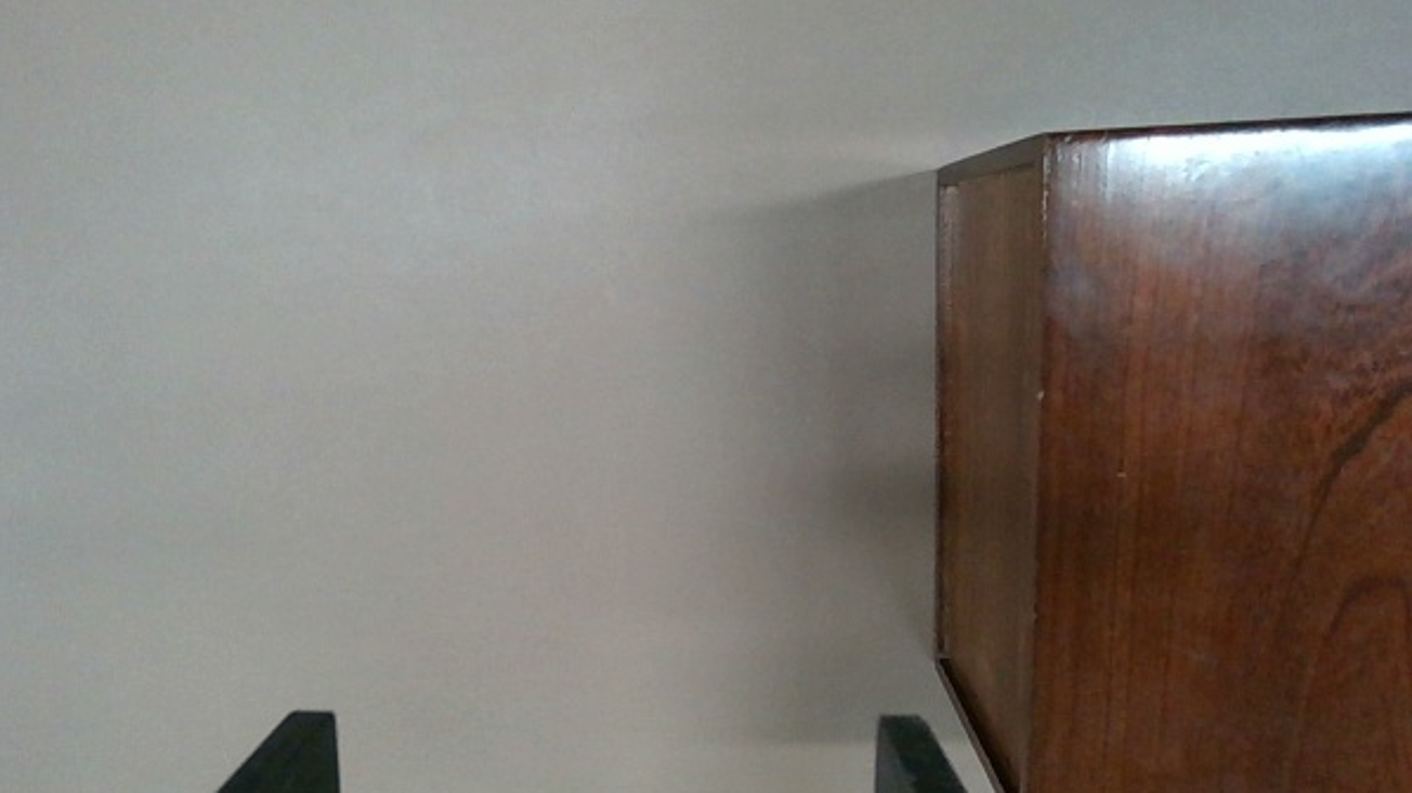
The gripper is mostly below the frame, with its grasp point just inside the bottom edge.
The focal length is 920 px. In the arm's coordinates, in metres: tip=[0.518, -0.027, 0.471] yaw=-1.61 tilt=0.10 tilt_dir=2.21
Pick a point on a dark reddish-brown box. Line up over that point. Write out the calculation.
Dark reddish-brown box: pixel (1200, 480)
Going straight down, the gripper lands at: (703, 403)
Offset right in the picture ~ 0.230 m
Offset up in the picture ~ -0.008 m
Picture right, in the arm's axes = (cos(yaw), sin(yaw)) = (cos(-1.61), sin(-1.61)) = (-0.039, -0.999)
Picture up, in the arm's axes = (-sin(yaw), cos(yaw)) = (0.999, -0.039)
Move = offset right * picture right + offset up * picture up = 0.230 * (-0.039, -0.999) + (-0.008) * (0.999, -0.039) = (-0.017, -0.229) m
Goal = tip + move = (0.518, -0.027) + (-0.017, -0.229) = (0.501, -0.256) m
Distance to move = sqrt((-0.017)**2 + (-0.229)**2) = 0.230 m
Lined up before moving (within 0.02 m)? 0.230 >= 0.02, so no
